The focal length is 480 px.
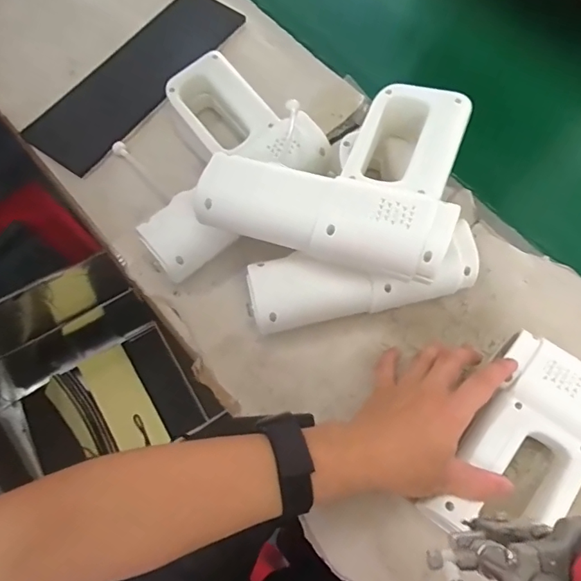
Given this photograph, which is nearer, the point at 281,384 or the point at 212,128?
the point at 281,384

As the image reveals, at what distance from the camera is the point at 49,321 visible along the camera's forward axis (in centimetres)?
99.0

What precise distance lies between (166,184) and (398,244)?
0.305m

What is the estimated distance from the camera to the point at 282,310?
1.386 feet

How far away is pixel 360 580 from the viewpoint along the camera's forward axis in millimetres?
385

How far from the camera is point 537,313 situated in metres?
0.477

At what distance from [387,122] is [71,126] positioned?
0.383 metres

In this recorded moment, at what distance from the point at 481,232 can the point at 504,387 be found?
0.180 m

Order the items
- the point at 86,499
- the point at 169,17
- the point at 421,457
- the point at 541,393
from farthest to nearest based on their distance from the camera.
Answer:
the point at 169,17
the point at 541,393
the point at 421,457
the point at 86,499

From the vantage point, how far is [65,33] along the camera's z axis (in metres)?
0.703

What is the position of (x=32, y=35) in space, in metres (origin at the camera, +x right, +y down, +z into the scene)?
(-0.360, -0.355, 0.665)

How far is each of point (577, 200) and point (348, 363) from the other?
2.553 feet

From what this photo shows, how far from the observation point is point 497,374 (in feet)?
1.244

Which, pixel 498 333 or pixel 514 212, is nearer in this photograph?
pixel 498 333

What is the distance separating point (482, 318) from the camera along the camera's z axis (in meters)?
0.477

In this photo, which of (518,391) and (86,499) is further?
(518,391)

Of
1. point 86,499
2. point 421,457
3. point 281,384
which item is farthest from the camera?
point 281,384

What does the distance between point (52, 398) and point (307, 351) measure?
85.3 centimetres

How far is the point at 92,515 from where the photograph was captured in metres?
0.290

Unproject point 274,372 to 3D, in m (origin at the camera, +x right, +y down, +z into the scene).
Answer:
(-0.016, 0.078, 0.454)

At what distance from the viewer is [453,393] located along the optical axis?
0.373m

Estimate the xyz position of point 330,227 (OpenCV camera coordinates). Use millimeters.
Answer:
(32, -50, 376)

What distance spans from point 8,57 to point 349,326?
1.943ft
